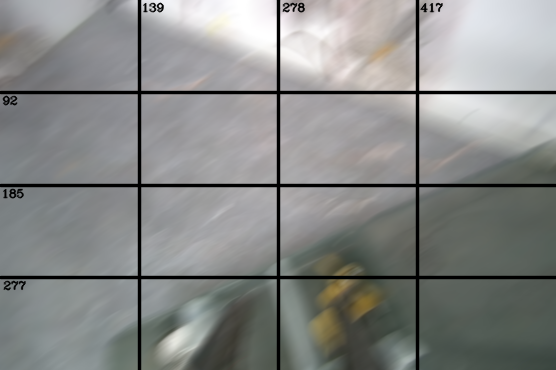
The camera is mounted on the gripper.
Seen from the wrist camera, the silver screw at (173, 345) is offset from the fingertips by 7.5 centimeters left.
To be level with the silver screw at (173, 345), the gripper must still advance 2.4 centimeters.
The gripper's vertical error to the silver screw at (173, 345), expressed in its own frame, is 6.6 centimeters down.
